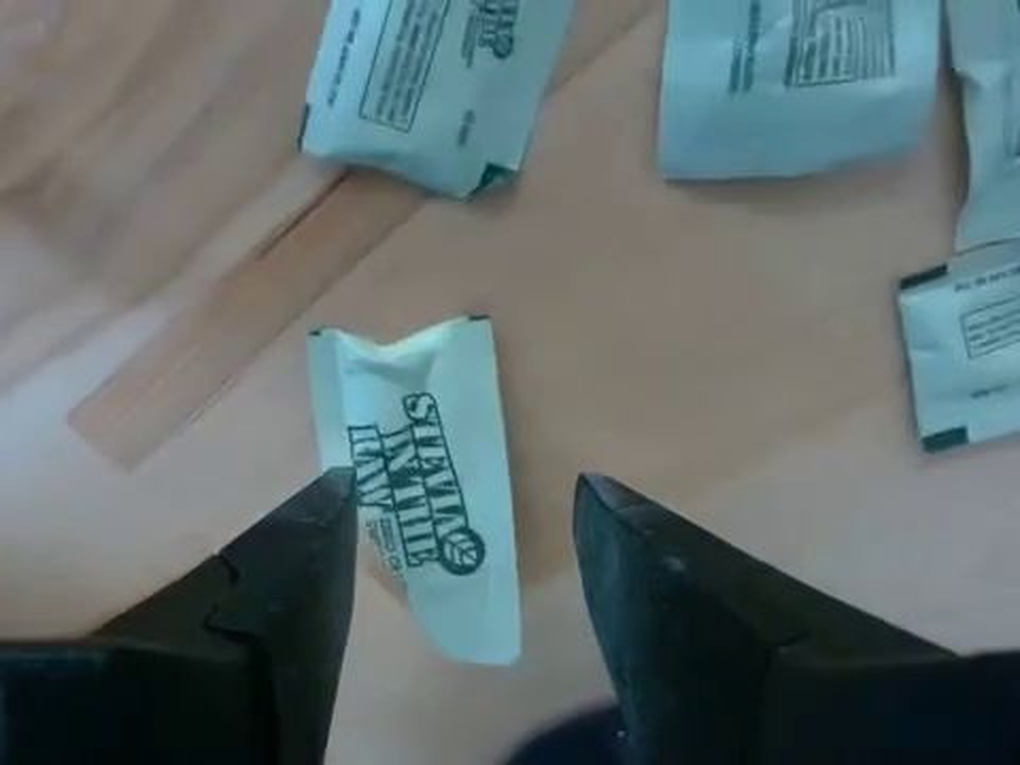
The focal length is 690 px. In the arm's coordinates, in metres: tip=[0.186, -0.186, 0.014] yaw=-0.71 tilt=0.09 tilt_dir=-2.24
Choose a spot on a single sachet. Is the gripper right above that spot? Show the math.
Single sachet: at (430, 487)
Going straight down, the gripper lands at: (471, 473)
Offset right in the image: about -0.007 m
Offset up in the image: about -0.004 m
Image right, in the arm's axes = (cos(yaw), sin(yaw)) = (cos(-0.71), sin(-0.71)) = (0.758, -0.652)
Image up, in the arm's axes = (-sin(yaw), cos(yaw)) = (0.652, 0.758)
Move = offset right * image right + offset up * image up = -0.007 * (0.758, -0.652) + (-0.004) * (0.652, 0.758) = (-0.008, 0.002) m
New position = tip + move = (0.186, -0.186) + (-0.008, 0.002) = (0.178, -0.184) m
Length of the move = sqrt((-0.008)^2 + 0.002^2) = 0.008 m
Lined up (within 0.02 m)? 0.008 < 0.02, so yes
